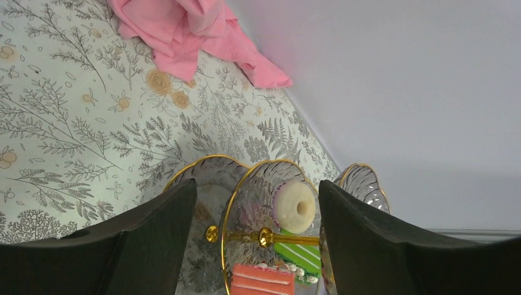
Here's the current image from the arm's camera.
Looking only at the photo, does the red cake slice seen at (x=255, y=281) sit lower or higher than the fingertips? Lower.
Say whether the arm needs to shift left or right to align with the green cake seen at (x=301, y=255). Right.
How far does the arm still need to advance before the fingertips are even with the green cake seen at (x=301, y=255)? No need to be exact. 3 cm.
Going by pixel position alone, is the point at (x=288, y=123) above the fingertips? Yes.
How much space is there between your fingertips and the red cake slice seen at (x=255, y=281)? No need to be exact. 18 cm.
